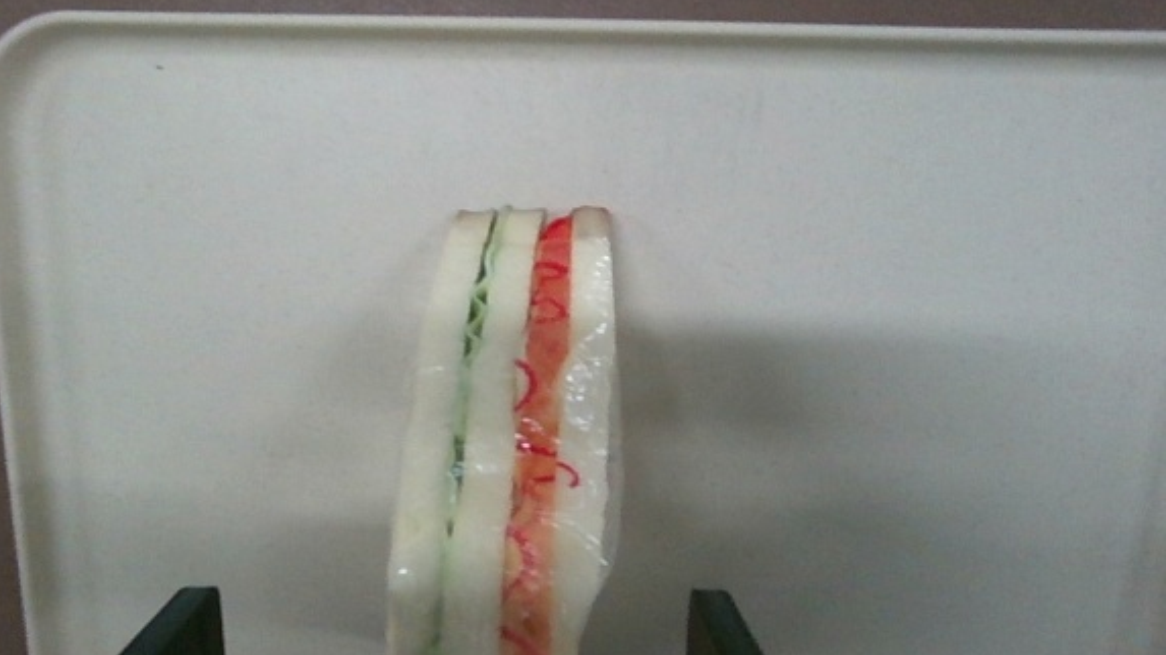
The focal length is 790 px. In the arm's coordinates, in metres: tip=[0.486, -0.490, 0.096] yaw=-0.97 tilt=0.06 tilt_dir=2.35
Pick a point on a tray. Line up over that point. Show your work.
Tray: at (882, 257)
Going straight down, the gripper lands at: (466, 584)
Offset right in the picture ≈ 0.117 m
Offset up in the picture ≈ 0.064 m
Picture right, in the arm's axes = (cos(yaw), sin(yaw)) = (cos(-0.97), sin(-0.97)) = (0.565, -0.825)
Picture up, in the arm's axes = (-sin(yaw), cos(yaw)) = (0.825, 0.565)
Move = offset right · picture right + offset up · picture up = 0.117 · (0.565, -0.825) + 0.064 · (0.825, 0.565) = (0.119, -0.060) m
Goal = tip + move = (0.486, -0.490) + (0.119, -0.060) = (0.605, -0.550) m
Distance to move = √(0.119² + (-0.060)²) = 0.133 m
Lined up already (within 0.02 m)? 0.133 ≥ 0.02, so no
